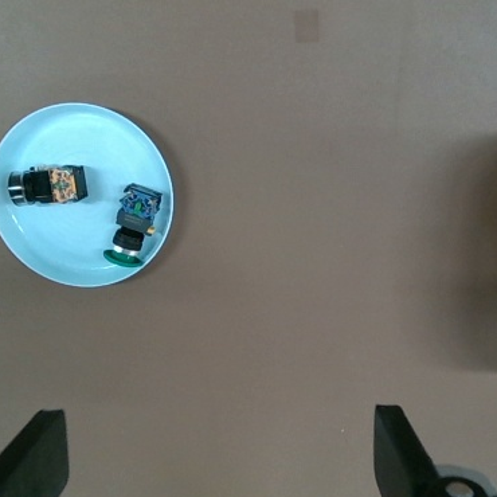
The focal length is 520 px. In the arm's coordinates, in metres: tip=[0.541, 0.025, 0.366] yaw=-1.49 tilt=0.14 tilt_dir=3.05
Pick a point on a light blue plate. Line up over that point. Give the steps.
Light blue plate: at (59, 241)
Where the gripper would land: (255, 200)
Gap right in the picture ≈ -0.205 m
Gap up in the picture ≈ -0.040 m
Picture right, in the arm's axes = (cos(yaw), sin(yaw)) = (cos(-1.49), sin(-1.49)) = (0.081, -0.997)
Picture up, in the arm's axes = (-sin(yaw), cos(yaw)) = (0.997, 0.081)
Move = gap right × picture right + gap up × picture up = -0.205 × (0.081, -0.997) + (-0.040) × (0.997, 0.081) = (-0.056, 0.201) m
Target = tip + move = (0.541, 0.025) + (-0.056, 0.201) = (0.485, 0.226) m
Length of the move = √((-0.056)² + 0.201²) = 0.209 m
Lined up before moving (within 0.02 m)? 0.209 ≥ 0.02, so no
